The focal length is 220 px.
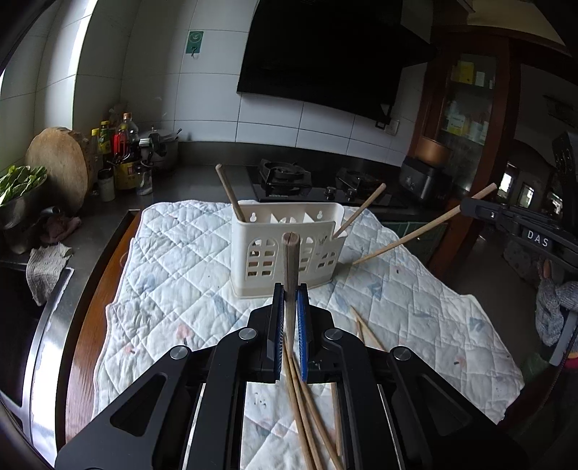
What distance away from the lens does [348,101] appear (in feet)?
3.429

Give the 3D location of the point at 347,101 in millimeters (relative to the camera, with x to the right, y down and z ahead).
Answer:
(307, -729, 1044)

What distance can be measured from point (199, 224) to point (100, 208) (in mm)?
409

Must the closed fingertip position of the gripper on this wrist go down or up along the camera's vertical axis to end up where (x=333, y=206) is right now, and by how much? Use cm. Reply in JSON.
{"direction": "up", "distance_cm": 8.5}

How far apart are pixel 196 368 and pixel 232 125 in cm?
117.0

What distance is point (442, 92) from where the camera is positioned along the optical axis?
103.1cm

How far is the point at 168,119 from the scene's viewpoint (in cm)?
89.5

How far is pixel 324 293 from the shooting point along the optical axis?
40.6 centimetres

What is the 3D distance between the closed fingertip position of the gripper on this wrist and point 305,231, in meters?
0.203

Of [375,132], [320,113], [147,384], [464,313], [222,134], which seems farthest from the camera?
[375,132]

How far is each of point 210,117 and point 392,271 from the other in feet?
3.465

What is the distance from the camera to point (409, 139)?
1.353 metres

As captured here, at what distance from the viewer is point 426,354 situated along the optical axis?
0.299 metres

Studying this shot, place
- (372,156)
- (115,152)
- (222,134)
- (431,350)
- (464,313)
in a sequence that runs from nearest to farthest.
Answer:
(431,350), (464,313), (115,152), (222,134), (372,156)

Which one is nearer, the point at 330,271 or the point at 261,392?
the point at 261,392

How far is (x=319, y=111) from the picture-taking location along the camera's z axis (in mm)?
1109

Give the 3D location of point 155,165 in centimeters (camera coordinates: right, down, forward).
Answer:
(-58.5, -29.1, 79.5)

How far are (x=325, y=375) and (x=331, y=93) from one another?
1.241 m

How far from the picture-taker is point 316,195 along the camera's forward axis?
3.043 feet

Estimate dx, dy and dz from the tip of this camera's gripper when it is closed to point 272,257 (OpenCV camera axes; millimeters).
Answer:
(-28, 2, 204)

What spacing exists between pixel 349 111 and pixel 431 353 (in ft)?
3.931

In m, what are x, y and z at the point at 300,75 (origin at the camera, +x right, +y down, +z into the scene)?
(0.044, -0.785, 0.901)

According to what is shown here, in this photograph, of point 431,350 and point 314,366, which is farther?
point 431,350

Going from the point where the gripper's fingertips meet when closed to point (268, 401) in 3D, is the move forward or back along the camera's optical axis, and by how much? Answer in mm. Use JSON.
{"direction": "forward", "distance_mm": 86}

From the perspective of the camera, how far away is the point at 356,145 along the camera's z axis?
1288 mm

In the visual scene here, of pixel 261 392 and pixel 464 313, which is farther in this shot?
pixel 464 313

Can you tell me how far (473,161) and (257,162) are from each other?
131.8 cm
